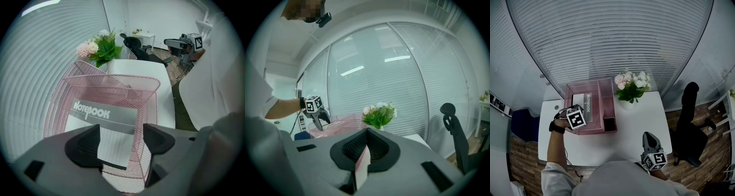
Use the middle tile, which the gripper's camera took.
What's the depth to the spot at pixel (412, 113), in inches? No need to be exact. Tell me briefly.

The spot at pixel (412, 113) appears at a camera distance of 17 in.

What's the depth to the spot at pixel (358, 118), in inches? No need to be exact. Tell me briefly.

The spot at pixel (358, 118) appears at a camera distance of 20 in.

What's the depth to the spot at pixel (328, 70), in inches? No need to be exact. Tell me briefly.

The spot at pixel (328, 70) appears at a camera distance of 28 in.

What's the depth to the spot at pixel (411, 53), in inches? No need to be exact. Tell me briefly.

The spot at pixel (411, 53) appears at a camera distance of 17 in.

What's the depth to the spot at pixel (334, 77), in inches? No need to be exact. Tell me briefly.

The spot at pixel (334, 77) appears at a camera distance of 26 in.

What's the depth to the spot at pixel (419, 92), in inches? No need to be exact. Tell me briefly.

The spot at pixel (419, 92) appears at a camera distance of 16 in.

